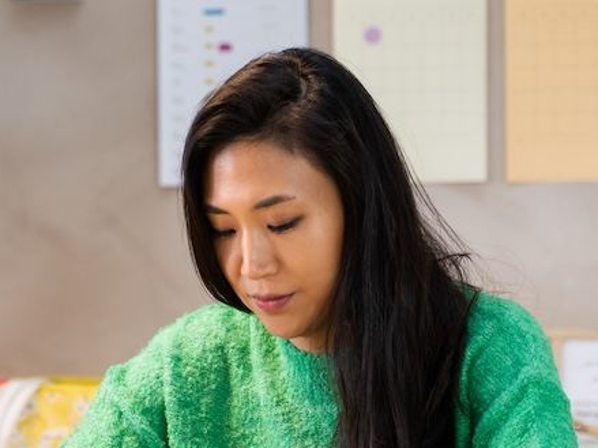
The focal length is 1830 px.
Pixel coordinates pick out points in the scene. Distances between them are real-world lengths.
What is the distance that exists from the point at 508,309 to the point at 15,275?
153 centimetres

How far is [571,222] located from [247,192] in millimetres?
1331

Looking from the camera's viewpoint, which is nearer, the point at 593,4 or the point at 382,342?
the point at 382,342

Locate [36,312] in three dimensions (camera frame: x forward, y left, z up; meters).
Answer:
(3.23, 0.47, -0.16)

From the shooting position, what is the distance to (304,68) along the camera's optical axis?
191 cm

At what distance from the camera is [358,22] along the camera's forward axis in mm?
3155

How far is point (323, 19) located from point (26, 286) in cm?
70

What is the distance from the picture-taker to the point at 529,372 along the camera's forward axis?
1776mm

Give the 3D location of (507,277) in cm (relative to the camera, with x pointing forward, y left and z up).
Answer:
(308, -35, -9)

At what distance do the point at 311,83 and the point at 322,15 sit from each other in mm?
1302

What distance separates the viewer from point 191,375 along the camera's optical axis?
198 centimetres

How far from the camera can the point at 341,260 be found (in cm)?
188

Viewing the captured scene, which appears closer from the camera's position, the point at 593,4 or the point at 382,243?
the point at 382,243

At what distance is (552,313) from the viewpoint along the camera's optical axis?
3085 millimetres

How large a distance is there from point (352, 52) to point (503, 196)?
0.36m

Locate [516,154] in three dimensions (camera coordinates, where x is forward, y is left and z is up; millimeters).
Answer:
(3108, -367, 117)

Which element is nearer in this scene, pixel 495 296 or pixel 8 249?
pixel 495 296

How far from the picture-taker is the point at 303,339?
6.35 feet

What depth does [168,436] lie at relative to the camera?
1976 millimetres

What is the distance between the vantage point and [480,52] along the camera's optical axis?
123 inches

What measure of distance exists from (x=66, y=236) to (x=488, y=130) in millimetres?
762
